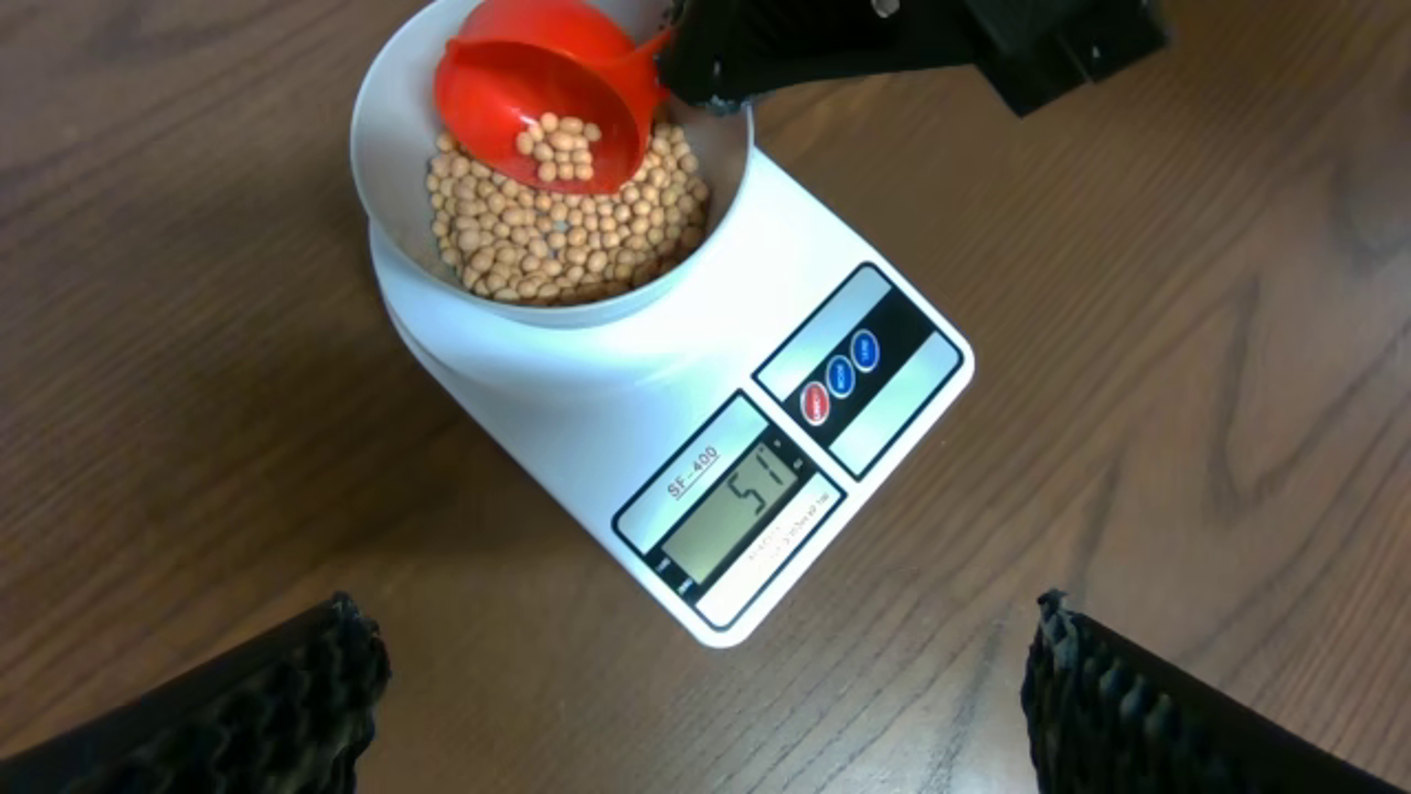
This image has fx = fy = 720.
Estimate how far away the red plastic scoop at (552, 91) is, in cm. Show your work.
Physical span: about 6.1 cm
Edges: (445, 52), (648, 127)
Span in the image = sqrt((648 - 445)^2 + (127 - 52)^2) = 216 px
Depth = focal length * physical span / span in the image = 720 * 6.1 / 216 = 20.3 cm
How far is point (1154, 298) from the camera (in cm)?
31.0
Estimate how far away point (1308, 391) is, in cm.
30.3
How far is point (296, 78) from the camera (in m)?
0.308
